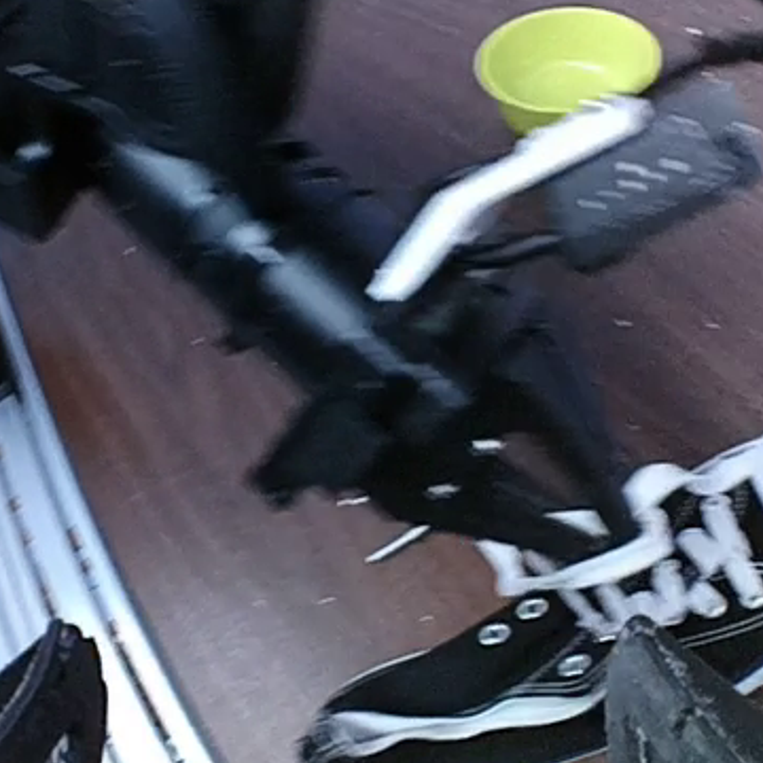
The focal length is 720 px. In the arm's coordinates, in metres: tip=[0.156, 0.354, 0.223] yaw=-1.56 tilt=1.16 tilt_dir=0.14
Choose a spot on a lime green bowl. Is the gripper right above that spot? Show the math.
Lime green bowl: at (562, 58)
Spot straight below the gripper: (495, 743)
Offset right in the image ~ 0.105 m
Offset up in the image ~ 0.396 m
Image right, in the arm's axes = (cos(yaw), sin(yaw)) = (cos(-1.56), sin(-1.56)) = (0.011, -1.000)
Image up, in the arm's axes = (-sin(yaw), cos(yaw)) = (1.000, 0.011)
Move = offset right * image right + offset up * image up = 0.105 * (0.011, -1.000) + 0.396 * (1.000, 0.011) = (0.397, -0.101) m
Goal = tip + move = (0.156, 0.354) + (0.397, -0.101) = (0.553, 0.253) m
Length of the move = sqrt(0.397**2 + (-0.101)**2) = 0.410 m
Lined up (within 0.02 m)? 0.410 >= 0.02, so no
